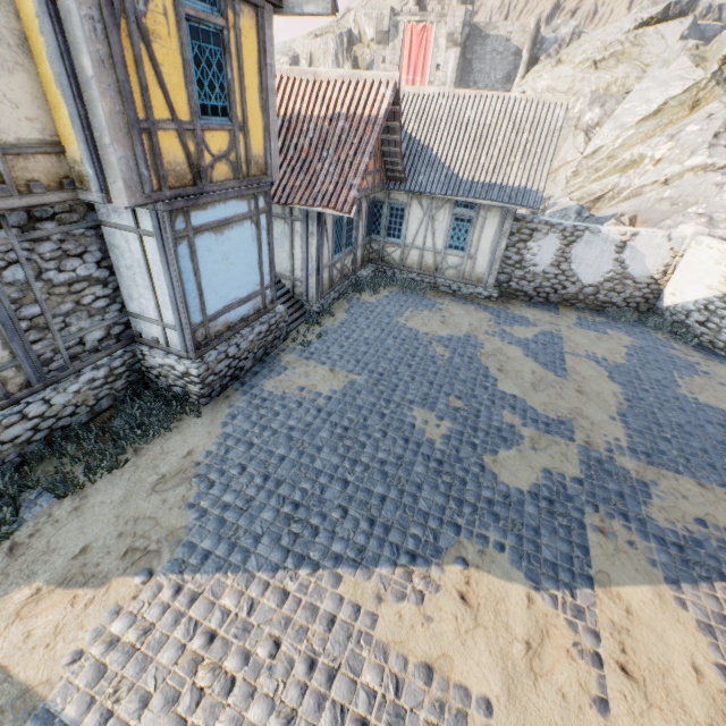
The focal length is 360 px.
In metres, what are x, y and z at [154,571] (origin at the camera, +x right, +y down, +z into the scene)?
(-2.86, 2.86, 4.99)

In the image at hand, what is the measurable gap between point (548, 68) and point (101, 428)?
153ft

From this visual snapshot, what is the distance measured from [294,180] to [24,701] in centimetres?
1056

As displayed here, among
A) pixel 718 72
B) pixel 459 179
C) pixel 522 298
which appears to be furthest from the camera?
pixel 718 72

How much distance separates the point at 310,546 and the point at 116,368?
5.32 m

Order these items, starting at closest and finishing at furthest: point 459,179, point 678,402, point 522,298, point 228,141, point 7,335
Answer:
point 7,335, point 228,141, point 678,402, point 459,179, point 522,298

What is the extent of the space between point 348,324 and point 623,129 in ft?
95.1

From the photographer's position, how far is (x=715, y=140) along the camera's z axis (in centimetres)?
1830

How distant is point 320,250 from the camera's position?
10.8 m

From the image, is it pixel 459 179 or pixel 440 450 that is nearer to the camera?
pixel 440 450

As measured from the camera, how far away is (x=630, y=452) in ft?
25.2

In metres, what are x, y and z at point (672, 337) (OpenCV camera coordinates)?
(10.49, -0.87, 12.32)

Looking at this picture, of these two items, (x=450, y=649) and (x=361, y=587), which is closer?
(x=450, y=649)

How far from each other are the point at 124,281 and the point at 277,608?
637 cm

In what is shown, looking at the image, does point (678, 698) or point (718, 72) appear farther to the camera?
point (718, 72)

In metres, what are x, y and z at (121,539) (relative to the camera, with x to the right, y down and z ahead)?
(-3.53, 2.58, 5.31)

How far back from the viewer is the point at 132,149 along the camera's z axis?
521 centimetres

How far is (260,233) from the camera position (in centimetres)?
824

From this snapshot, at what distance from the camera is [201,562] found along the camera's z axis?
202 inches

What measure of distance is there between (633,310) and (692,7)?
4007 centimetres

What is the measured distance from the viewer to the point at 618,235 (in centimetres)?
1254

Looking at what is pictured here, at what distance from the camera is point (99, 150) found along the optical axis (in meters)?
5.09

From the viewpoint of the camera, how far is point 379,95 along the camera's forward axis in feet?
31.3
